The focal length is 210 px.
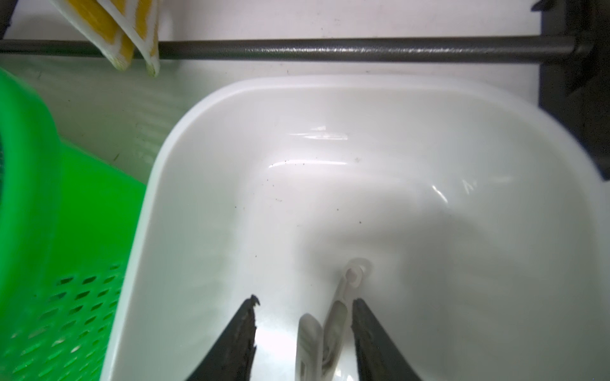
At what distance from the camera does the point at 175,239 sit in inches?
4.22

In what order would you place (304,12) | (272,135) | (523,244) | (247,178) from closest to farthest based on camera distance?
(523,244)
(272,135)
(247,178)
(304,12)

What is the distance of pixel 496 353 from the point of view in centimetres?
9.0

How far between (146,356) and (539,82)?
0.252 metres

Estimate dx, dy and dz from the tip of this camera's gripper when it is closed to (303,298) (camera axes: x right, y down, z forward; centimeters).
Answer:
(-0.1, 1.4, 3.9)

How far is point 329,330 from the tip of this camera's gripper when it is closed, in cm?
4.2

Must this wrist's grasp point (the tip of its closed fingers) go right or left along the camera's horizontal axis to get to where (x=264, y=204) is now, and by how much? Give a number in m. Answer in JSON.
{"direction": "left", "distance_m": 0.028}

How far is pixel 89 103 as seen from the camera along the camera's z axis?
20.6 centimetres

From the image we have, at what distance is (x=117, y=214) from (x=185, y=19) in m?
0.178

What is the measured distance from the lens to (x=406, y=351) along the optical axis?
0.117 meters

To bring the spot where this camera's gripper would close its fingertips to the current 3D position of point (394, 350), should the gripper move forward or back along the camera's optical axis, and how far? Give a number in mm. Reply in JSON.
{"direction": "back", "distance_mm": 29}

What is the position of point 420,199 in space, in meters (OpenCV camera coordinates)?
(0.070, 0.006, 0.127)

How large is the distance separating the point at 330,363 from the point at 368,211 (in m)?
0.083

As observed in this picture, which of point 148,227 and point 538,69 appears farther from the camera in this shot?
point 538,69

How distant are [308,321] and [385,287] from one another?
50 mm

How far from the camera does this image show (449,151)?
99 millimetres

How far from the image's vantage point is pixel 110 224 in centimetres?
11.1

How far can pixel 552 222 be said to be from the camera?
0.238 feet

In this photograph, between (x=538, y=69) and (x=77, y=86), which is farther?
(x=77, y=86)

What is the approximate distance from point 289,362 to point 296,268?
0.051 meters

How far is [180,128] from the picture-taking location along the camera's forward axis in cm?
9.9

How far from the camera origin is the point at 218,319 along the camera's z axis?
0.140 meters

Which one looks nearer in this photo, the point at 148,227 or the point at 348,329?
the point at 148,227

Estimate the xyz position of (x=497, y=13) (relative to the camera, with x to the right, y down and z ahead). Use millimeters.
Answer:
(129, -108, 141)

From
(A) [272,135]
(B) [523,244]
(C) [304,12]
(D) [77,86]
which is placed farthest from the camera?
(D) [77,86]

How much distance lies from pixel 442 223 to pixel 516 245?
0.037 meters

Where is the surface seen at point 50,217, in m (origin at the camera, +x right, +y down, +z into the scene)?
(-0.093, 0.010, 0.079)
